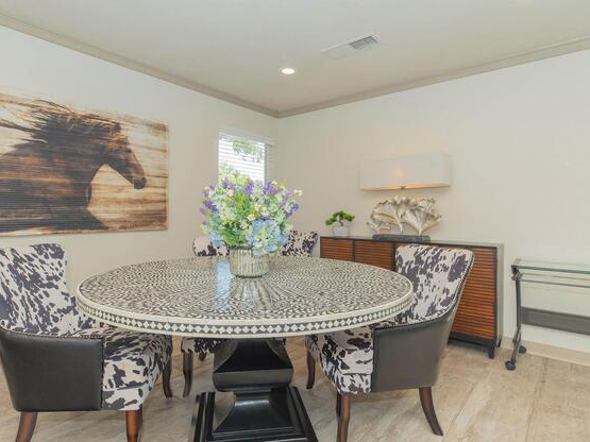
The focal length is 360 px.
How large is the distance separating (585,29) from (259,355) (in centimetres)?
330

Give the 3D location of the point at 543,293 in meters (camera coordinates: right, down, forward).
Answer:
(2.12, 0.62, 3.13)

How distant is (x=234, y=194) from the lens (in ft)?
5.71

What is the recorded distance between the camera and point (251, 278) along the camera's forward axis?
177 cm

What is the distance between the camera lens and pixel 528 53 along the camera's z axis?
10.2 ft

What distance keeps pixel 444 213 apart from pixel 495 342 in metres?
1.25

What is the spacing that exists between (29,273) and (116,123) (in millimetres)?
1804

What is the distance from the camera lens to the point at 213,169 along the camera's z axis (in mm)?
4088

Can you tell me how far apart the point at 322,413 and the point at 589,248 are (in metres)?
2.47

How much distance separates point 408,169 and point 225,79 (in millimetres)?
2074

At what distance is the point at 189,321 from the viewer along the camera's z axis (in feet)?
3.63

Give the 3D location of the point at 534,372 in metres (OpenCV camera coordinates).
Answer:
(1.78, 1.13, 2.74)

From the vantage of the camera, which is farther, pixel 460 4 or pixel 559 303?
pixel 559 303

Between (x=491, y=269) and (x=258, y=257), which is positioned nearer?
(x=258, y=257)

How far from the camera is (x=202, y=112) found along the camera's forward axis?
155 inches

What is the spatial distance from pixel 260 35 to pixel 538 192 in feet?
8.68

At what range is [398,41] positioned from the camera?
9.56 ft

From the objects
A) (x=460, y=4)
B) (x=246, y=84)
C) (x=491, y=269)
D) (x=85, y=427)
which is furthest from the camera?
(x=246, y=84)

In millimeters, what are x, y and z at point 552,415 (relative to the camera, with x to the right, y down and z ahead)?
(1478, 1122, 2116)

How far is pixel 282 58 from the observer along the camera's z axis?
3.21 meters

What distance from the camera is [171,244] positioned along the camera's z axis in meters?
3.67

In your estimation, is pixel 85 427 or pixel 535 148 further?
pixel 535 148

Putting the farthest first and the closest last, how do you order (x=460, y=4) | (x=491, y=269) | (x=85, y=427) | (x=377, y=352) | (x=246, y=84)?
(x=246, y=84)
(x=491, y=269)
(x=460, y=4)
(x=85, y=427)
(x=377, y=352)
